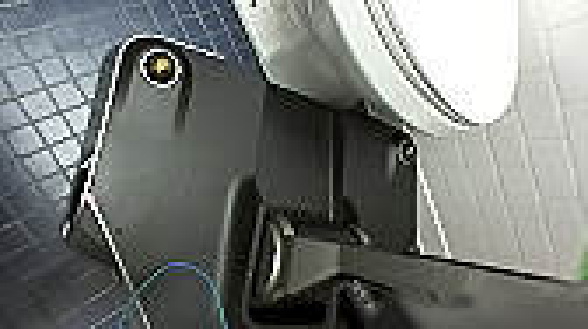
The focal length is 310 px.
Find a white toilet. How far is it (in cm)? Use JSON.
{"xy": [418, 57], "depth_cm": 46.4}
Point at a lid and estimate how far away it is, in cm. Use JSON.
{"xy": [449, 36], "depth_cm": 49.3}
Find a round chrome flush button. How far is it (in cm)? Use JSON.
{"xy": [159, 68], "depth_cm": 43.5}
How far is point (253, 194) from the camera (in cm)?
47.2
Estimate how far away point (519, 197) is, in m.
0.80
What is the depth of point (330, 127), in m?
0.66
